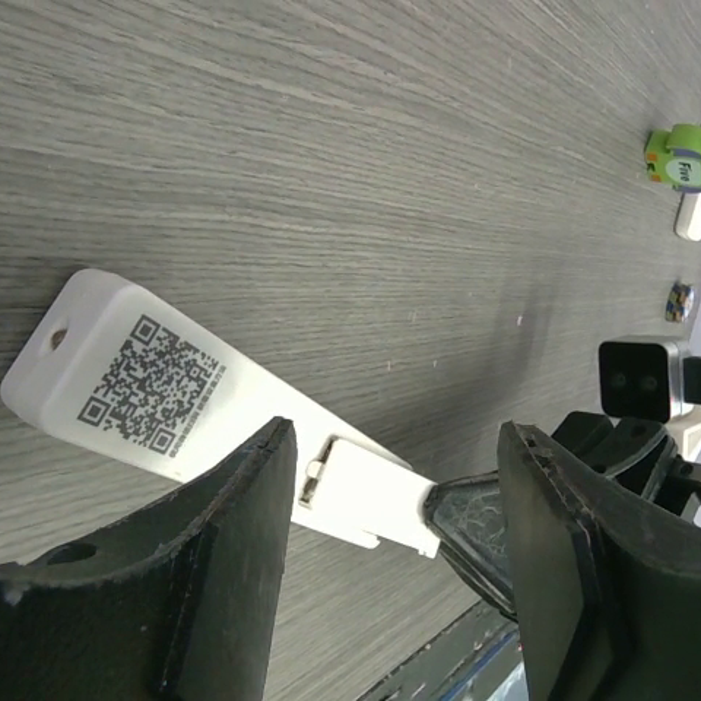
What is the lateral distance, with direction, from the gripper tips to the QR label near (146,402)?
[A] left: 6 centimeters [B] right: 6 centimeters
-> A
